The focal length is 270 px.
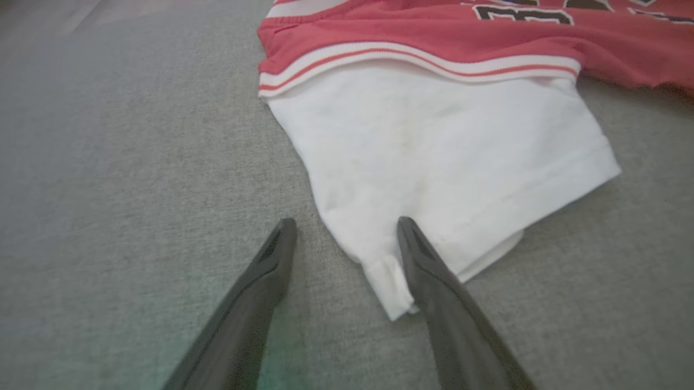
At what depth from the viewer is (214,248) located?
0.329 feet

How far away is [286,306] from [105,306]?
0.065 m

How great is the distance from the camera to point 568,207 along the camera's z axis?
4.05 inches

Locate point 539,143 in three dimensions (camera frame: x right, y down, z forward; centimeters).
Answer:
(7.5, -2.5, 10.2)

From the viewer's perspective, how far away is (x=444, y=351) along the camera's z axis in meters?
0.070

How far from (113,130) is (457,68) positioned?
0.181m

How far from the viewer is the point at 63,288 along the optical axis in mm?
93

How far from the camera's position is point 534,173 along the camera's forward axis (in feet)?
0.324

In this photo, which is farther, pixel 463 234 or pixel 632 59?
pixel 632 59

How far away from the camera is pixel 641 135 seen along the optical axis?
11.8cm

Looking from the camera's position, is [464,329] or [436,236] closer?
[464,329]

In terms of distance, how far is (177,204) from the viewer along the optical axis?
110 millimetres

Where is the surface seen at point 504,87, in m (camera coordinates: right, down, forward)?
(0.071, -0.054, 0.118)

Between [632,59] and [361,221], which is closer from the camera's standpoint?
[361,221]

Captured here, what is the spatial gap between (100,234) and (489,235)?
0.495 feet

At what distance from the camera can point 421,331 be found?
8.6 centimetres

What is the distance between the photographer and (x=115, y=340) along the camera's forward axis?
8.5 centimetres

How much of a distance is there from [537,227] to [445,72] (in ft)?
0.265

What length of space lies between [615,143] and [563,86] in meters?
0.037

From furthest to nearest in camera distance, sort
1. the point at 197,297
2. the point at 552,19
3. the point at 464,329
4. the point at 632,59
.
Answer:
the point at 552,19 > the point at 632,59 > the point at 197,297 > the point at 464,329

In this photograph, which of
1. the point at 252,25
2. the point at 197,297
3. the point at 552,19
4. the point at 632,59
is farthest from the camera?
the point at 252,25

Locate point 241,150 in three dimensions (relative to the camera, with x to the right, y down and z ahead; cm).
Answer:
(-4.9, -2.6, 12.3)

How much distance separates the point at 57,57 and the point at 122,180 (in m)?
0.159
